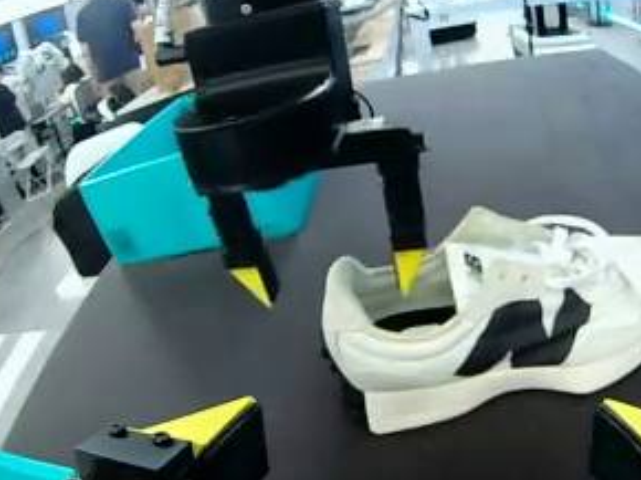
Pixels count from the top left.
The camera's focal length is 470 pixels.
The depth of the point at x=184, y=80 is 221 centimeters.
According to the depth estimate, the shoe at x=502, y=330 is 27 centimeters from the camera.
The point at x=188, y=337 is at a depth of 48 centimeters.
